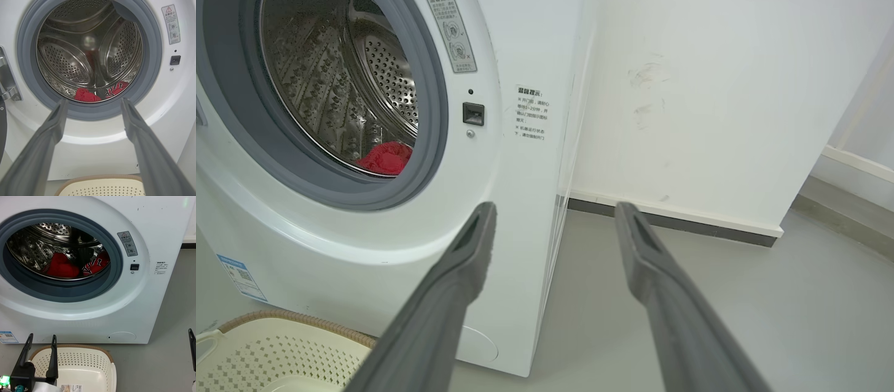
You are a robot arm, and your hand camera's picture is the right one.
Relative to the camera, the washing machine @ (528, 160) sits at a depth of 31.1 centimeters.
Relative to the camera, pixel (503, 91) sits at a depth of 28.0 centimeters.
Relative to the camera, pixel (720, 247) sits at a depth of 93.9 centimeters.
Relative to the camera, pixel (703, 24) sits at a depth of 71.9 centimeters.
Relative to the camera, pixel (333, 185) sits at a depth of 43.7 centimeters.
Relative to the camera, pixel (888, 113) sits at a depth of 105.7 centimeters.
